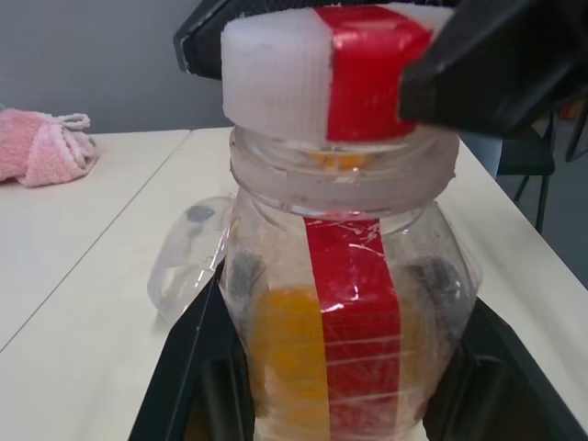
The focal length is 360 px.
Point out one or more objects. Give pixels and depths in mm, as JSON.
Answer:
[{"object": "bottle", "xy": [344, 303], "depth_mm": 55}]

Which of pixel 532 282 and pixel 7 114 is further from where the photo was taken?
pixel 7 114

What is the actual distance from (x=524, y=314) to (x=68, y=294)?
1.078 ft

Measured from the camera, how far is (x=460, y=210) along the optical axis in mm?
337

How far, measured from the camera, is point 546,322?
0.23m

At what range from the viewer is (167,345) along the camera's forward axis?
0.197 feet

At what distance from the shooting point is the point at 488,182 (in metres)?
0.38

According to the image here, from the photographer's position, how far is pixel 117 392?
0.21 metres

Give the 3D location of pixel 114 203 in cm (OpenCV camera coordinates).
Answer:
(-20.0, -2.1, 40.0)

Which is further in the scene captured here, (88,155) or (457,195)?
(88,155)

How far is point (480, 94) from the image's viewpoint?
0.06m

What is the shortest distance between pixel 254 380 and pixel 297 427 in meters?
0.01

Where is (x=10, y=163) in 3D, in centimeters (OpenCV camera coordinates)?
(-34.2, -7.2, 42.9)

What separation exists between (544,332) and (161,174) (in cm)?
41.9

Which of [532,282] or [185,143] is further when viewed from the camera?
[185,143]

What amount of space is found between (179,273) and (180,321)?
0.558 ft

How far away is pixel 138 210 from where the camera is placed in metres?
0.38

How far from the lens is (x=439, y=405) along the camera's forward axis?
6.4 centimetres
